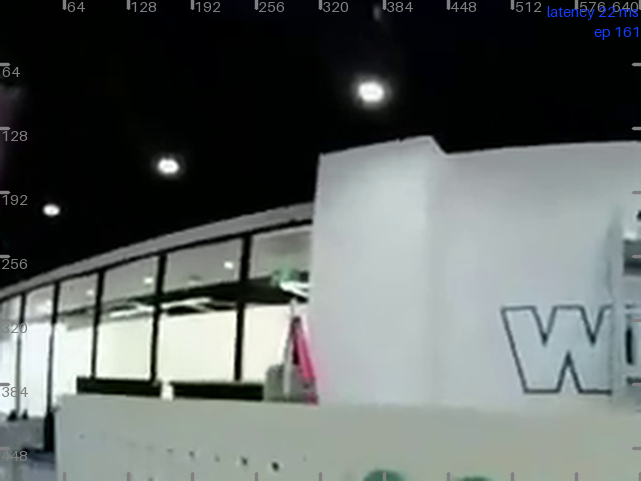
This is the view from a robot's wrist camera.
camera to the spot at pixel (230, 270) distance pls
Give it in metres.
4.37 m
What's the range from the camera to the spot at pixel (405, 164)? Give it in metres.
2.88 m
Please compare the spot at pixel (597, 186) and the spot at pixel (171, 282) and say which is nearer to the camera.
The spot at pixel (597, 186)
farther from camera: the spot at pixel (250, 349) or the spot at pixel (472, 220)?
The spot at pixel (250, 349)
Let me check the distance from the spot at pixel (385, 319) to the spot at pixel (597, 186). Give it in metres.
1.35 m
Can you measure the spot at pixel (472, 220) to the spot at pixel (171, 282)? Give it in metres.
2.95 m
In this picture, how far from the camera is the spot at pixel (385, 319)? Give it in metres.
2.66 m
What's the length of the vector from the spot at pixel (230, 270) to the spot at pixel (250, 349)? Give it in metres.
0.72 m
